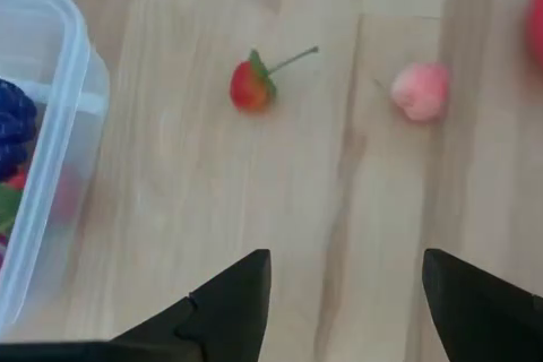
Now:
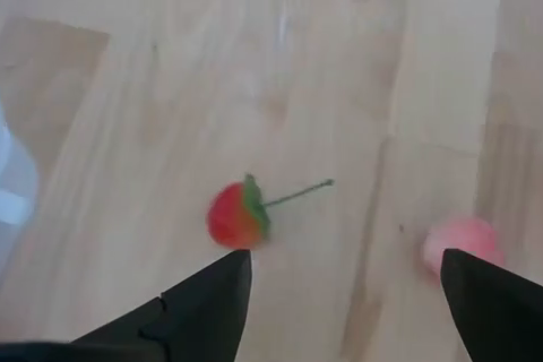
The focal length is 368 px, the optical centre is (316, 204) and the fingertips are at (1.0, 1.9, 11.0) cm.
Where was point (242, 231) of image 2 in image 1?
[255, 97]
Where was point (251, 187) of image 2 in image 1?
[257, 62]
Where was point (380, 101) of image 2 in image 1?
out of view
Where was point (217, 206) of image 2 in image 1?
[234, 81]
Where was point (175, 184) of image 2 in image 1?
[203, 71]
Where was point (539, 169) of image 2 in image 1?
[493, 22]
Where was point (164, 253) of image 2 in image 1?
[202, 122]
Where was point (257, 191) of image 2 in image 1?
[262, 65]
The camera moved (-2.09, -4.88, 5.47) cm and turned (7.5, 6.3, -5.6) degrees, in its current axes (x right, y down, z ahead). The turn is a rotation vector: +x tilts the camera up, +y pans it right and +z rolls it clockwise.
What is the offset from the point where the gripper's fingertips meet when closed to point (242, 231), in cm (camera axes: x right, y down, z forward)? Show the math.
In image 1: (255, 97)
Lens distortion: small
Without the rotation = (255, 97) rotated by (-7.5, -6.3, 5.6) degrees = (223, 138)
Disparity in y = 138 − 231 = -93 px
Pixels from centre = 138 − 204 = -66 px
Depth = (focal length × move down − pixels from centre × move ahead) / disparity = (368 × (-4.88) − (-66) × 5.47) / (-93) = (-1795.84 − (-361.02)) / (-93) = -1434.82 / (-93) = 15.4 cm
Right of the camera = (x − centre x) × depth / focal length = (242 − 316) × 15.4 / 368 = -3.1 cm
Down from the camera = (y − centre y) × depth / focal length = (231 − 204) × 15.4 / 368 = 1.1 cm
From the fingertips = (right, down, depth) − fingertips = (-3.1, 1.1, 15.4) − (1.0, 1.9, 11.0) = (-4.1, -0.8, 4.4) cm
Is that point where the fingertips would close? no
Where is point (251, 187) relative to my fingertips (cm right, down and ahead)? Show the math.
In image 1: (257, 62)
Lens distortion: small
Without the rotation = (257, 62) rotated by (-7.5, -6.3, 5.6) degrees = (230, 106)
Disparity in y = 106 − 187 = -81 px
Pixels from centre = 106 − 204 = -98 px
Depth = (focal length × move down − pixels from centre × move ahead) / disparity = (368 × (-4.88) − (-98) × 5.47) / (-81) = (-1795.84 − (-536.06)) / (-81) = -1259.78 / (-81) = 15.6 cm
Right of the camera = (x − centre x) × depth / focal length = (251 − 316) × 15.6 / 368 = -2.8 cm
Down from the camera = (y − centre y) × depth / focal length = (187 − 204) × 15.6 / 368 = -0.7 cm
From the fingertips = (right, down, depth) − fingertips = (-2.8, -0.7, 15.6) − (1.0, 1.9, 11.0) = (-3.8, -2.6, 4.6) cm
Is that point where the fingertips would close? no
